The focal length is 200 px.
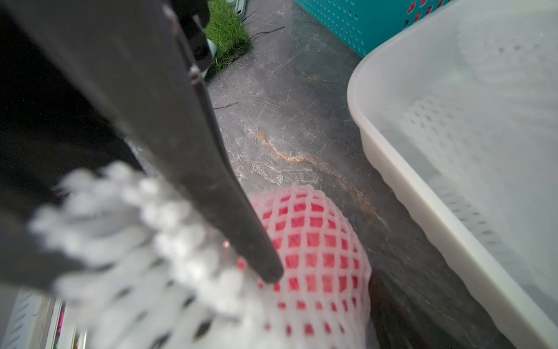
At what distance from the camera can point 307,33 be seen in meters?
0.30

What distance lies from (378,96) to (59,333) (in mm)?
393

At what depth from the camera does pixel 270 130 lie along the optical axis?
23.8cm

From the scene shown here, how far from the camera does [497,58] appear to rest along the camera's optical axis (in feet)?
0.53

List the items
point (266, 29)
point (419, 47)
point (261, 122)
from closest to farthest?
point (419, 47), point (261, 122), point (266, 29)

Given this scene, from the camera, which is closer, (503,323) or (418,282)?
(503,323)

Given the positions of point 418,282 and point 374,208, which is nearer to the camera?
point 418,282

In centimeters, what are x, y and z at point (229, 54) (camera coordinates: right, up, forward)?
(-8.7, 18.3, 33.4)

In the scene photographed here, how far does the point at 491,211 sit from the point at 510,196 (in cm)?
1.6

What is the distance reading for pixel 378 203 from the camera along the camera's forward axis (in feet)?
0.52

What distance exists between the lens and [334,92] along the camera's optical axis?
0.751 ft

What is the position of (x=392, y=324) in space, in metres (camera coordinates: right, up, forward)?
(0.043, -0.056, 0.076)

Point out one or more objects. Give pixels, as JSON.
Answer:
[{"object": "apple", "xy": [314, 241]}]

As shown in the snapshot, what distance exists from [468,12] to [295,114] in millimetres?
158

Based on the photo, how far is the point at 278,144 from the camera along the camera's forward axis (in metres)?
0.22

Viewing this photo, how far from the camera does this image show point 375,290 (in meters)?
0.09

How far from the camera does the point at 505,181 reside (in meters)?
0.13

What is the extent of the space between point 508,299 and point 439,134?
0.13m
